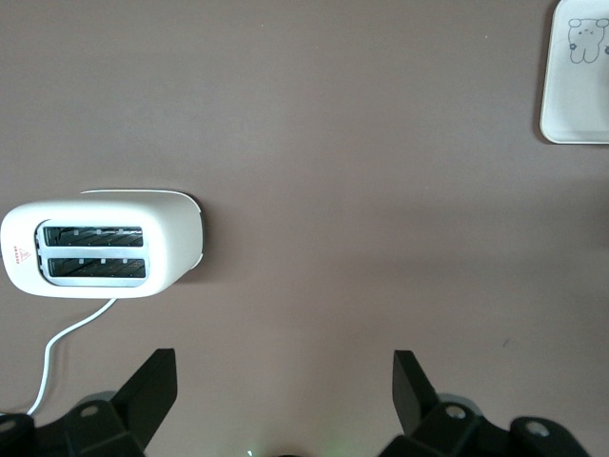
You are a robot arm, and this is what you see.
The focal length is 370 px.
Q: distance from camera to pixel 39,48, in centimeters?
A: 57.8cm or so.
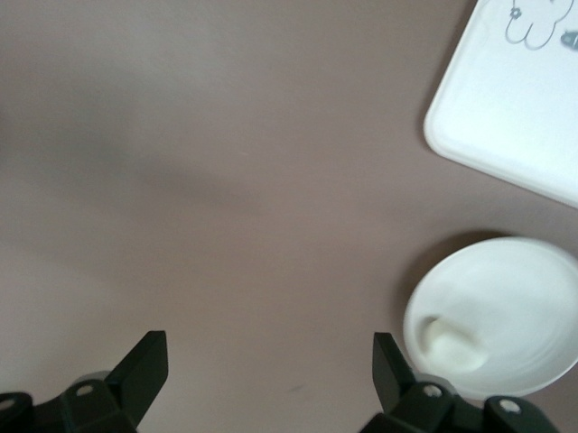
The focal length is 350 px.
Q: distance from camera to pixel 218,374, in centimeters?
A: 48.1cm or so.
